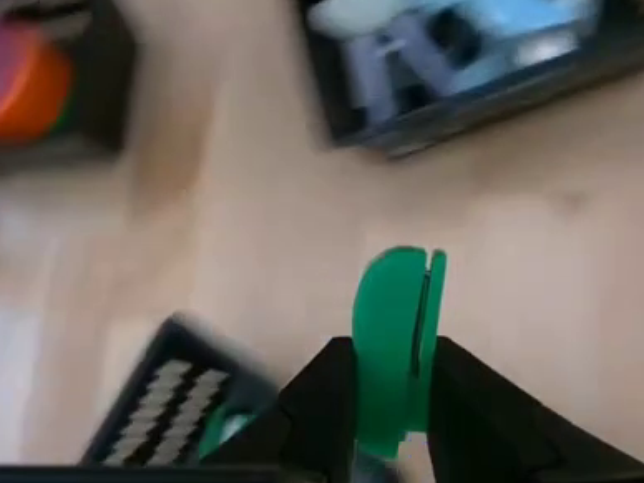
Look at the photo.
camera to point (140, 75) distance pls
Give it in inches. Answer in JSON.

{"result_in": 13.1}

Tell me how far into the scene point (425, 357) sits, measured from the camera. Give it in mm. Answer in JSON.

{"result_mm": 95}

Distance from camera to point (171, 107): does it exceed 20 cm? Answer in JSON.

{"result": true}

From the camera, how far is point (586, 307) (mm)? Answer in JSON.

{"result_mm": 210}

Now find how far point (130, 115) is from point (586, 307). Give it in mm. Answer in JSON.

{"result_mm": 269}

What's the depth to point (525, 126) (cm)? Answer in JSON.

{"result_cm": 24.1}

